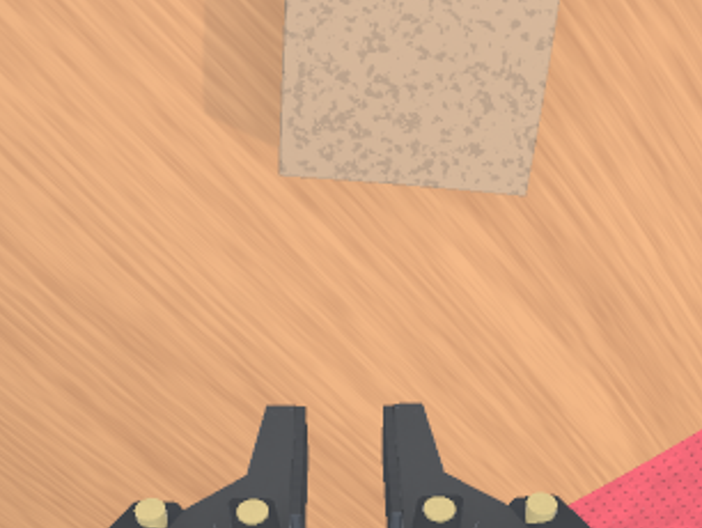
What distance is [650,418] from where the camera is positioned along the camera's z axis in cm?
37.9

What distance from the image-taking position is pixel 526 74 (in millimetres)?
270

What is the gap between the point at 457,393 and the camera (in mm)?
374

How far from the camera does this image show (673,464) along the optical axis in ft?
4.01

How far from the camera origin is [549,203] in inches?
12.68

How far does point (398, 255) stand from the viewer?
13.27 inches

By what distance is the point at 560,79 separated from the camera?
0.968 feet

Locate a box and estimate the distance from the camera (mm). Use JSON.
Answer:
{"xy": [416, 49], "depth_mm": 268}

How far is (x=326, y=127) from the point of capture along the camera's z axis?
0.929 ft

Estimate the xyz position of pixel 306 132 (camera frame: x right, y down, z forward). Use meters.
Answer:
(-0.016, -0.048, 0.284)
